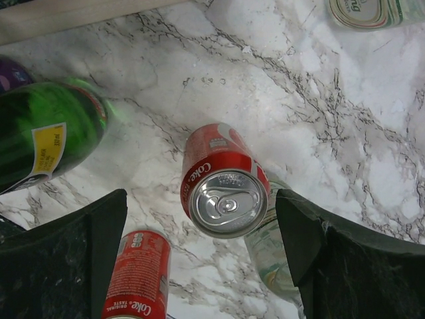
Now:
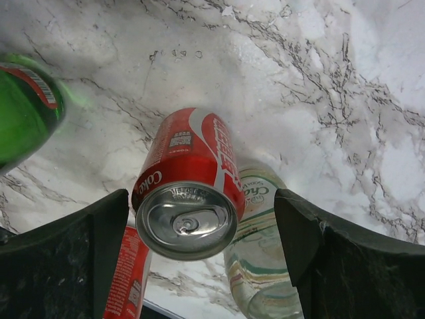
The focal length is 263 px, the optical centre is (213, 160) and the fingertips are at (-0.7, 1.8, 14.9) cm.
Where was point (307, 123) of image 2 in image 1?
[308, 139]
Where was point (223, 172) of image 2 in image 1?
[255, 164]
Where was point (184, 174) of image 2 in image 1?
[228, 164]
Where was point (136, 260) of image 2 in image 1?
[161, 258]
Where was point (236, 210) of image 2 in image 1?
[266, 193]
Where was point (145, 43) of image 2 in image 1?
[180, 71]
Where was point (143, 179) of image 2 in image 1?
[193, 170]
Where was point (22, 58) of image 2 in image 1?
[78, 80]
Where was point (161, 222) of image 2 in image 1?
[207, 204]
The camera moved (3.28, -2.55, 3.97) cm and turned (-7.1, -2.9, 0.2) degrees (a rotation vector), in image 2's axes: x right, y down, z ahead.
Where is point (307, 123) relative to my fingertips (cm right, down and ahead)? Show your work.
Same point in image 1: (308, 139)
Lens distortion: small
Corrected for the turn = (308, 139) rotated by (7.1, 2.9, -0.2) degrees = (325, 105)
Parallax in x = 325 - 307 = 18 px
Pixels from centre = 325 - 213 = 112 px
Depth = (focal length × move right - pixels from centre × move ahead) / parallax = (263 × 3.28 - 112 × 3.97) / 18 = (862.64 - 444.64) / 18 = 418 / 18 = 23.2 cm
Right of the camera = (x - centre x) × depth / focal length = (307 - 213) × 23.2 / 263 = 8.3 cm
Down from the camera = (y - centre y) × depth / focal length = (123 - 160) × 23.2 / 263 = -3.3 cm
Offset = (right, down, depth) - fingertips = (8.3, -3.3, 23.2) - (-0.7, 1.8, 14.9) = (9.0, -5.1, 8.3) cm
Between the fingers? no
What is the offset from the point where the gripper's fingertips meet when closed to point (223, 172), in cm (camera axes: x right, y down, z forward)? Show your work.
Same point in image 1: (255, 164)
Lens distortion: small
Corrected for the turn = (255, 164) rotated by (7.1, 2.9, -0.2) degrees = (269, 131)
Parallax in x = 269 - 223 = 46 px
Pixels from centre = 269 - 213 = 56 px
Depth = (focal length × move right - pixels from centre × move ahead) / parallax = (263 × 3.28 - 56 × 3.97) / 46 = (862.64 - 222.32) / 46 = 640.32 / 46 = 13.9 cm
Right of the camera = (x - centre x) × depth / focal length = (223 - 213) × 13.9 / 263 = 0.5 cm
Down from the camera = (y - centre y) × depth / focal length = (172 - 160) × 13.9 / 263 = 0.6 cm
Offset = (right, down, depth) - fingertips = (0.5, 0.6, 13.9) - (-0.7, 1.8, 14.9) = (1.2, -1.2, -1.0) cm
Between the fingers? maybe
